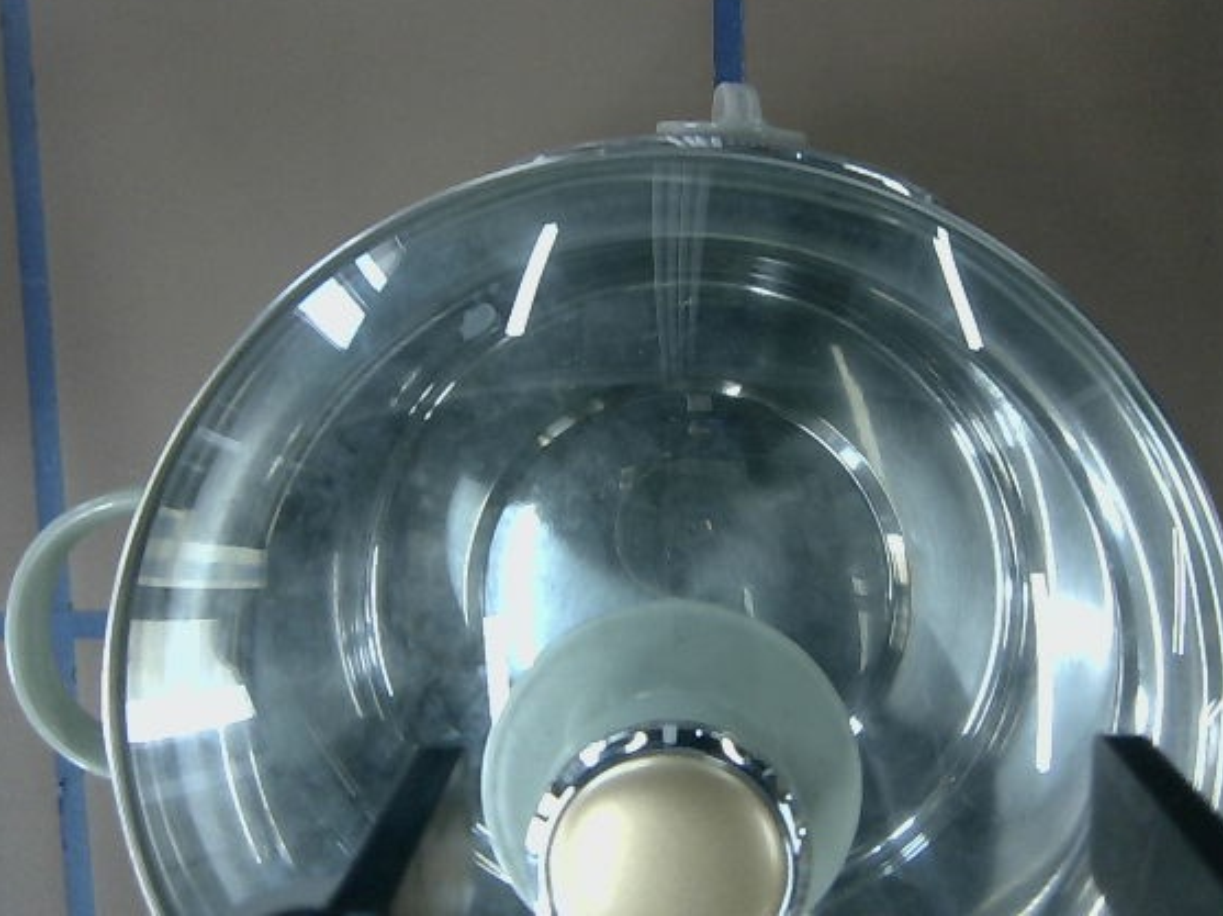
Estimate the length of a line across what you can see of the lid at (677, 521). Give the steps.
True size ~ 22.5 cm
Edge pixels: (137, 521), (1215, 521)
Size in pixels = 1215 - 137 = 1078 px
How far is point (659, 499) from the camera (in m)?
0.309
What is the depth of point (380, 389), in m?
0.245
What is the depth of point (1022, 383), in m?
0.223
